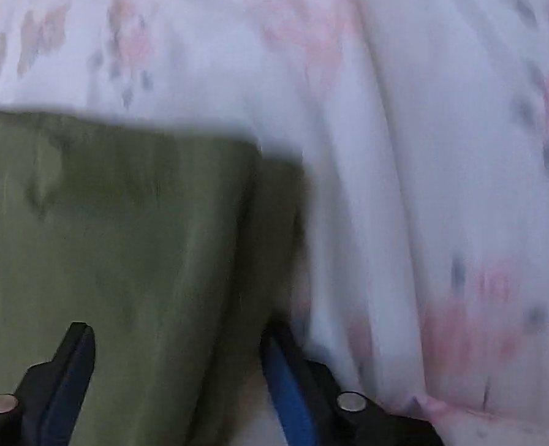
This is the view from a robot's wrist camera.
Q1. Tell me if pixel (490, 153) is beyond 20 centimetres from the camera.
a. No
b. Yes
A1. a

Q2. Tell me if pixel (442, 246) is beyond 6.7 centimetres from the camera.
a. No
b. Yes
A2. b

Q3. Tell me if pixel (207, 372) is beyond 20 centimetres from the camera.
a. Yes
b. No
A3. b

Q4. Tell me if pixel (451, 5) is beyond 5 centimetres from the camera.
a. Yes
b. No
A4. a

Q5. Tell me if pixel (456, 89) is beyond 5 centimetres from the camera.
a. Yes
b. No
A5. a

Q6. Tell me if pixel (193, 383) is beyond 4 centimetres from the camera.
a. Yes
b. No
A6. a

